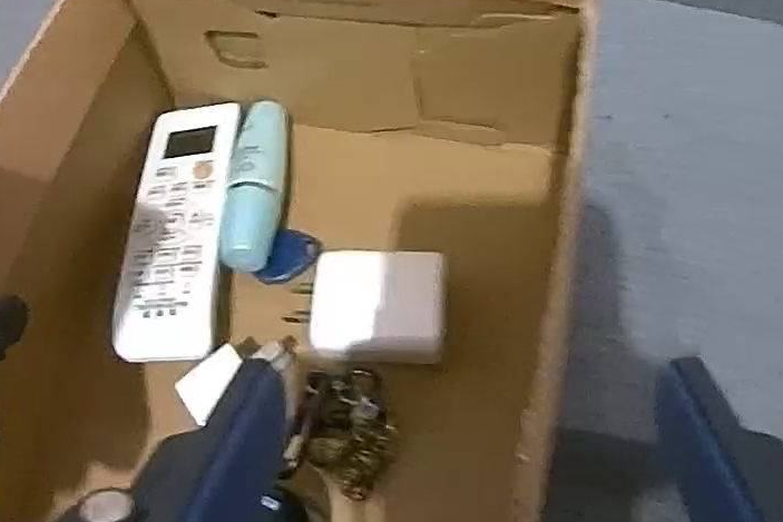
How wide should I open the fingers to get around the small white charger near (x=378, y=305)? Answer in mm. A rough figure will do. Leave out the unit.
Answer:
51
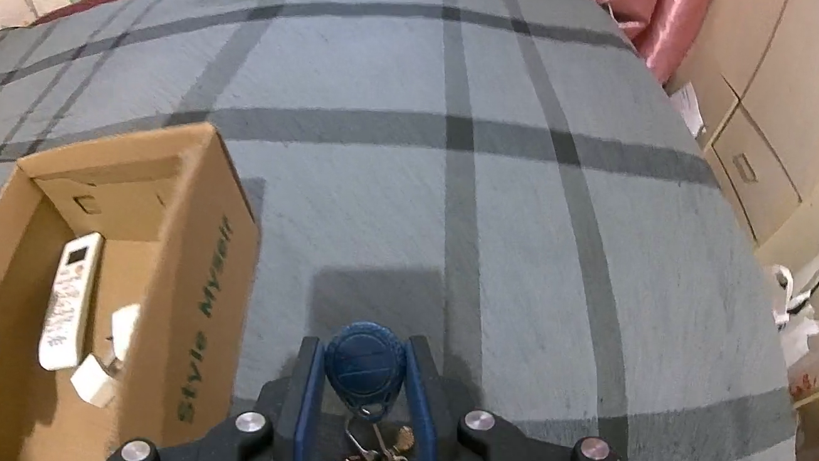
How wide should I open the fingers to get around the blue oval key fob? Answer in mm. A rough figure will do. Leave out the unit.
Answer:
28
